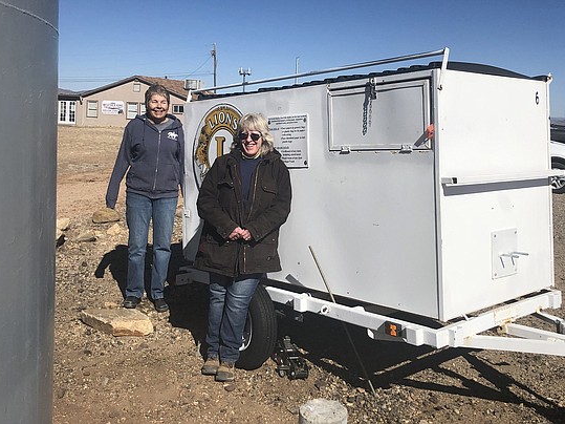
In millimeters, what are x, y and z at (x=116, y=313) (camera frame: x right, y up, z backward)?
(-1477, -905, -5675)

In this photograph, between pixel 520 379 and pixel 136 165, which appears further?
pixel 136 165

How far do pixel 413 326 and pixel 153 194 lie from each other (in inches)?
117

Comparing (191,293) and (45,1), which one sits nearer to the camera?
(45,1)

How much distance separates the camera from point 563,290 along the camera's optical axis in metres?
7.04

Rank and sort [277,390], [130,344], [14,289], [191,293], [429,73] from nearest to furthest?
[14,289], [429,73], [277,390], [130,344], [191,293]

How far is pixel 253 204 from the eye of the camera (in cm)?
441

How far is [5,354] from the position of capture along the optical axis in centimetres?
238

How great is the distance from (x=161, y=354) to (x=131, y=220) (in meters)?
1.34

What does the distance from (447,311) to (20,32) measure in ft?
8.74

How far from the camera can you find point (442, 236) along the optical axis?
361 cm

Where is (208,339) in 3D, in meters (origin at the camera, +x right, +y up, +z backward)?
(-0.57, -0.97, -4.82)

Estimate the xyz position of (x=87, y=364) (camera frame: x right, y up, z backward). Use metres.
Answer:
(-1.51, -1.19, -4.95)

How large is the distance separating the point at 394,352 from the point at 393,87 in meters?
2.40

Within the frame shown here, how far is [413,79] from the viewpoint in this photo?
366 centimetres

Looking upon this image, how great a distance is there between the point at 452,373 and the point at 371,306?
100 centimetres

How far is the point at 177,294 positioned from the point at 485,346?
12.7 feet

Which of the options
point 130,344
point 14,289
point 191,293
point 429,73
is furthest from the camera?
point 191,293

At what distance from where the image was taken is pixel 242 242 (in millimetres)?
4415

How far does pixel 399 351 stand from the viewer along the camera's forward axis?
522cm

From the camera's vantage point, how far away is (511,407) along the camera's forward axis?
13.8 ft

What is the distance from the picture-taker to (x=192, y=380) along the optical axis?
464 centimetres

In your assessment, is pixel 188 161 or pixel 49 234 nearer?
pixel 49 234
